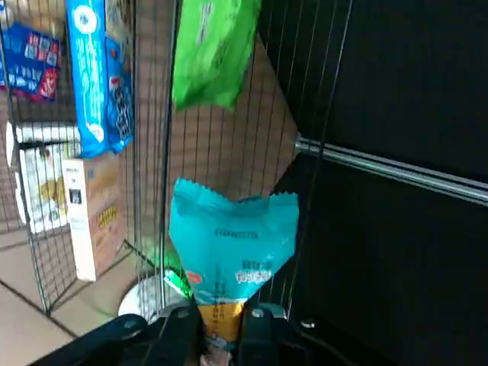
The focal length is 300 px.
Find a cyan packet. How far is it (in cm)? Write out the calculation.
Position in the image: (232, 248)
Edges: (217, 341), (236, 201)
Size in pixels = sqrt((236 - 217)^2 + (341 - 201)^2) = 141 px
Physical size ≈ 6.1 cm
Distance from the camera = focal length * physical size / size in pixels = 300 * 6.1 / 141 = 13.0 cm
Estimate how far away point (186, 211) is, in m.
0.135
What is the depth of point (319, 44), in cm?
66.4
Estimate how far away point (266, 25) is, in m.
0.707
